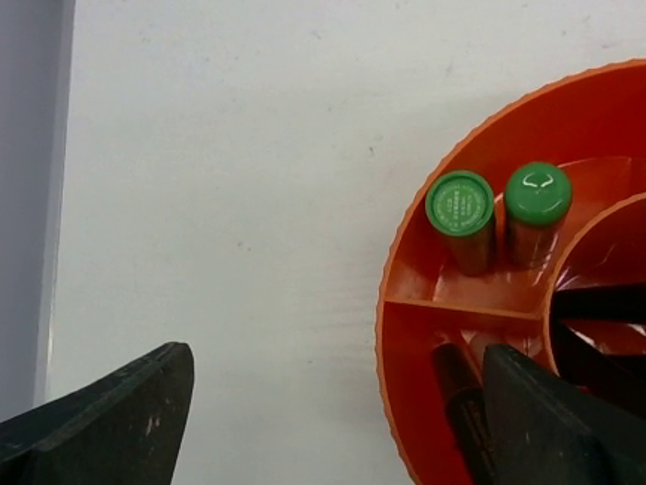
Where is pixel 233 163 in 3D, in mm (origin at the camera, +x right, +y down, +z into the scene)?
(-44, -39, 295)

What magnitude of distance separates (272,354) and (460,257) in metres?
0.118

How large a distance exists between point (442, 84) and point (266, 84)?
8.8 cm

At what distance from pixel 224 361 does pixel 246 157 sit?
10.0cm

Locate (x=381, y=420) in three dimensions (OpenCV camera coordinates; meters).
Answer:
(0.025, 0.077, 0.245)

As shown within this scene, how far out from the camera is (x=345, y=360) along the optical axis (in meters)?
0.256

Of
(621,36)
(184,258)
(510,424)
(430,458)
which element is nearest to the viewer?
(510,424)

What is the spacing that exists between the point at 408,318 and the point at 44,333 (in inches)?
9.27

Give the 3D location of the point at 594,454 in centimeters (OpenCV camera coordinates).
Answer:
(3.8, 2.9, 7.6)

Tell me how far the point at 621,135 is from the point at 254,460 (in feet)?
0.650

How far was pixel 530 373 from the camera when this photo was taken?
113 millimetres

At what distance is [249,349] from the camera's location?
0.271 metres

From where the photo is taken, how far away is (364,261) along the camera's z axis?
0.263m

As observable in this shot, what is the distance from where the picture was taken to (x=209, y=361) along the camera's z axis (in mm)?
276

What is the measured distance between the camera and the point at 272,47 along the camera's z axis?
303 millimetres

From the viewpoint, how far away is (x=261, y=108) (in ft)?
0.976

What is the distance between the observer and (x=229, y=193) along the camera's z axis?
0.960ft

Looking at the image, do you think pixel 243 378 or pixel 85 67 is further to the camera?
pixel 85 67

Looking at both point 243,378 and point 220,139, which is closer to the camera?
point 243,378

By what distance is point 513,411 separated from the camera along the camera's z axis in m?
0.114

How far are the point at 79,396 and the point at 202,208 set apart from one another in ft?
0.642

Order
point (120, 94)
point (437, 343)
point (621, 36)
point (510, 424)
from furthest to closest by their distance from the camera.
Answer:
point (120, 94)
point (621, 36)
point (437, 343)
point (510, 424)

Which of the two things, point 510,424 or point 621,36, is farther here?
point 621,36
